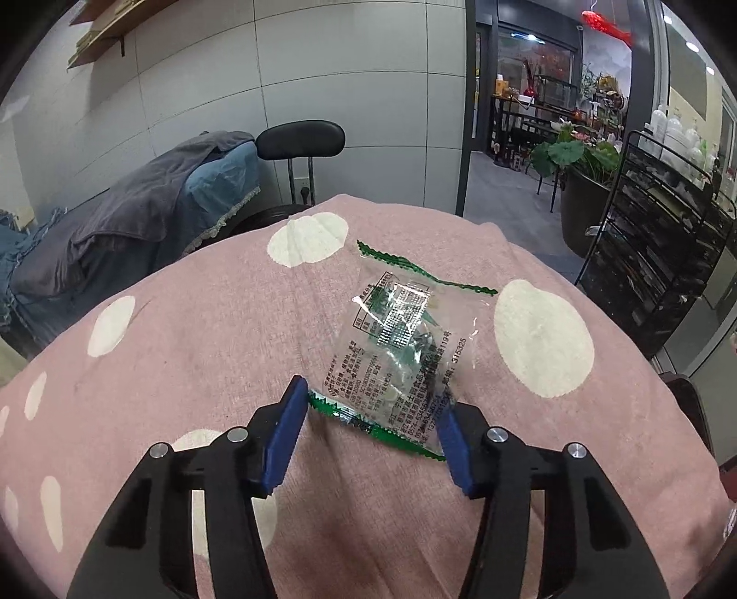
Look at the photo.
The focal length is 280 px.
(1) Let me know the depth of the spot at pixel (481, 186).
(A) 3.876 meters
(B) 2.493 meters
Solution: B
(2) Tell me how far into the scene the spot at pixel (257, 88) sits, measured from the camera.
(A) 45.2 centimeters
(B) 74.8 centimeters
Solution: B
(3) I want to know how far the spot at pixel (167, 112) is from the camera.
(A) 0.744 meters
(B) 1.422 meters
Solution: A
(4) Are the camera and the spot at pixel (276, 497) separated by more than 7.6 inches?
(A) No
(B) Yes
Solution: A
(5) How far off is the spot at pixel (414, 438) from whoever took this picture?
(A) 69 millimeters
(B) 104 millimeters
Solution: B
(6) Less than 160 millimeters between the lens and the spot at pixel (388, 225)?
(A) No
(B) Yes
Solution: A
